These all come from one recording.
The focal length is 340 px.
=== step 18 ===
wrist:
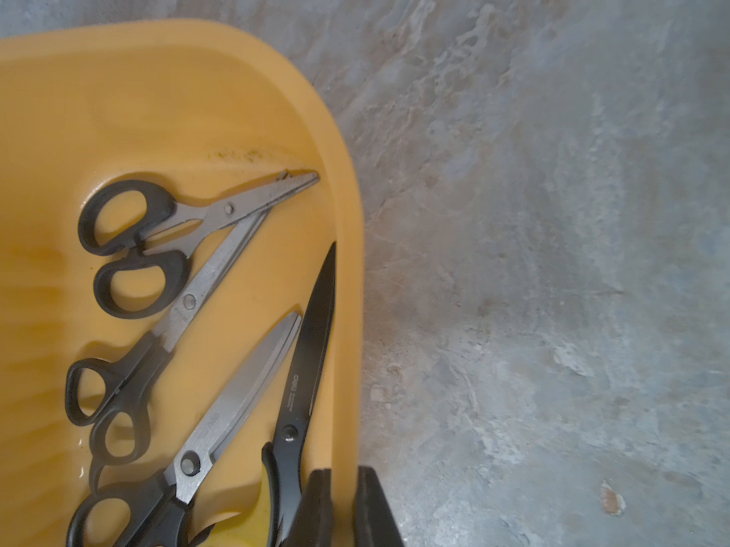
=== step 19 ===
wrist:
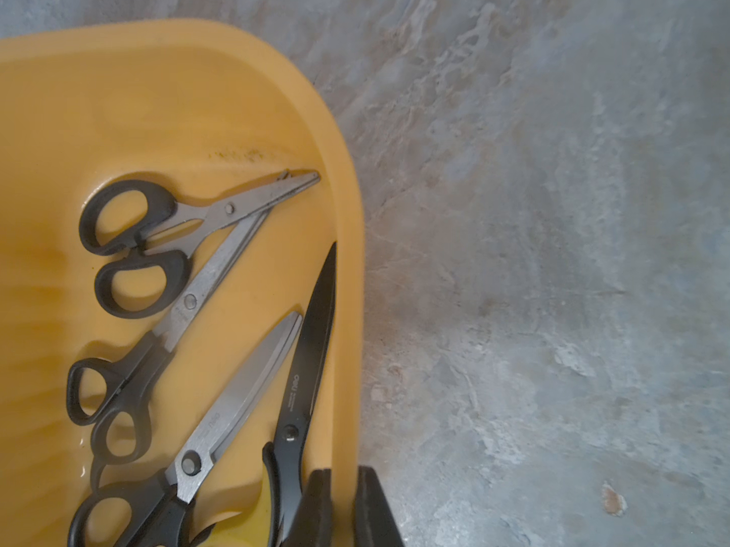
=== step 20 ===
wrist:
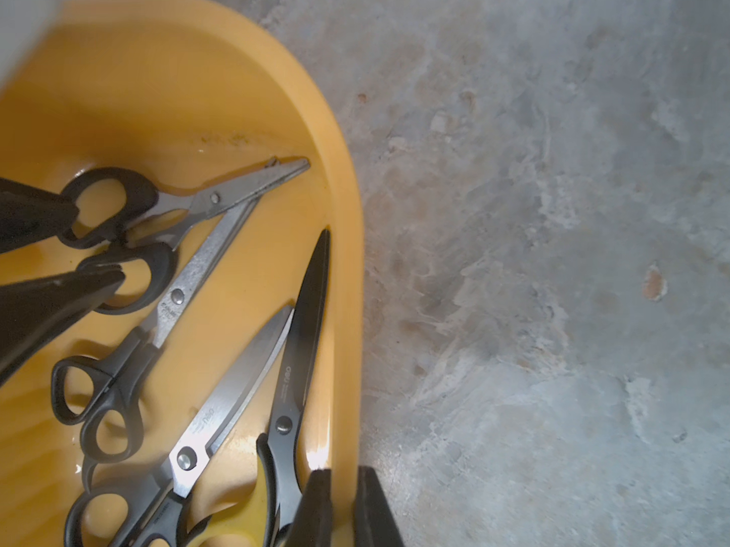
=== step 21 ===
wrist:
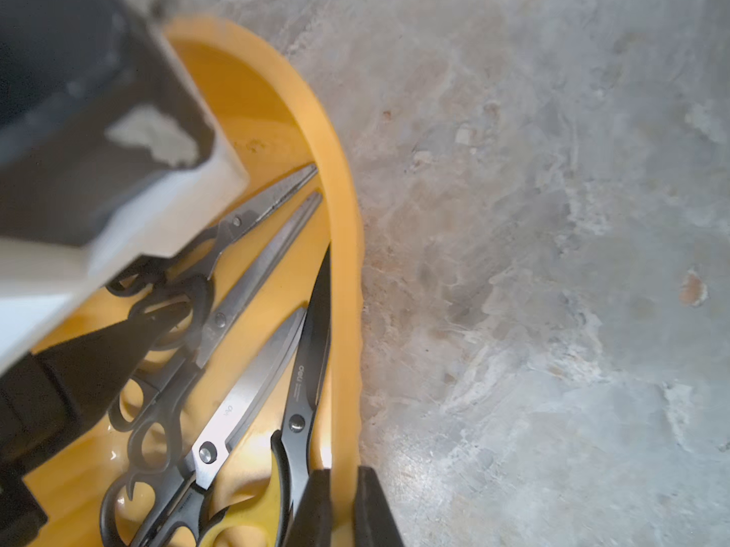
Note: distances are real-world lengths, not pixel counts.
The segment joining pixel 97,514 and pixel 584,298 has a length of 243mm.
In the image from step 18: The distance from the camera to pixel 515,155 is 135mm.
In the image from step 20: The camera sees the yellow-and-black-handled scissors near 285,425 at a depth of 138mm.
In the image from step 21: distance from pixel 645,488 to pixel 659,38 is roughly 151mm
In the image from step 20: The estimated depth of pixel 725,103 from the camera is 123mm.
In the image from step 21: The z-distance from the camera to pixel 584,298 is 134mm.
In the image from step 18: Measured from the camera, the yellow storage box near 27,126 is 117mm away.
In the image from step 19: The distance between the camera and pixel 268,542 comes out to 136mm.
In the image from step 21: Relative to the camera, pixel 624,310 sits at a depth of 132mm.
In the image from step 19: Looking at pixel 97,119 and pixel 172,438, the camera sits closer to pixel 97,119.
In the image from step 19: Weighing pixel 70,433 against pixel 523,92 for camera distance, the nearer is pixel 523,92.
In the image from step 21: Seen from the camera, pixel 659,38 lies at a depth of 123mm.
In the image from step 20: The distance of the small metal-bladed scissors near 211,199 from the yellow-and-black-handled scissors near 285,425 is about 94mm.
